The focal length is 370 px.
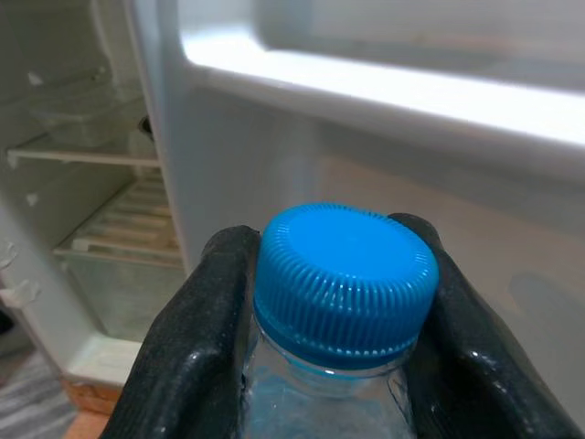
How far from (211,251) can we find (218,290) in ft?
0.041

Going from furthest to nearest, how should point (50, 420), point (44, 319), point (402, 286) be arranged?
point (50, 420)
point (44, 319)
point (402, 286)

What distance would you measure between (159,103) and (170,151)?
0.024 metres

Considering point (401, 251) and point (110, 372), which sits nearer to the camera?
point (401, 251)

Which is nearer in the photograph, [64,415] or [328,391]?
[328,391]

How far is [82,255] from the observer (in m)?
0.606

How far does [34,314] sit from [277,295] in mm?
701

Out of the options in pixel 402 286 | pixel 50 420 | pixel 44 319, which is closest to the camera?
pixel 402 286

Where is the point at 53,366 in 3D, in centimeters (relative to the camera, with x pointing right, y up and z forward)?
(-43.4, -27.9, 68.5)

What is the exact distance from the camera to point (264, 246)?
0.069 meters

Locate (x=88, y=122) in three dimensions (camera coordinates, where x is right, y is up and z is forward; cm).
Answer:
(-27.8, 13.2, 51.3)

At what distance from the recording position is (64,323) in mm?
670

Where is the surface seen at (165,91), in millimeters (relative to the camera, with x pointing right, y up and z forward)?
(-58, 59, 175)

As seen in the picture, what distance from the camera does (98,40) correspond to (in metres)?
0.671

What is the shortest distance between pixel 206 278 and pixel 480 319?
1.86 inches

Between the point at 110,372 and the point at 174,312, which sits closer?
the point at 174,312

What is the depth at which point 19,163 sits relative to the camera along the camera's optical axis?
0.549 meters

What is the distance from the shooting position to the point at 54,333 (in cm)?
65.2

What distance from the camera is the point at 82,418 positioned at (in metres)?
0.795

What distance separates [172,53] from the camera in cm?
16.6

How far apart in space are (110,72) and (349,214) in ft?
2.543

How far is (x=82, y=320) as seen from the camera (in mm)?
709

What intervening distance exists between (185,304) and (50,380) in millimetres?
1127
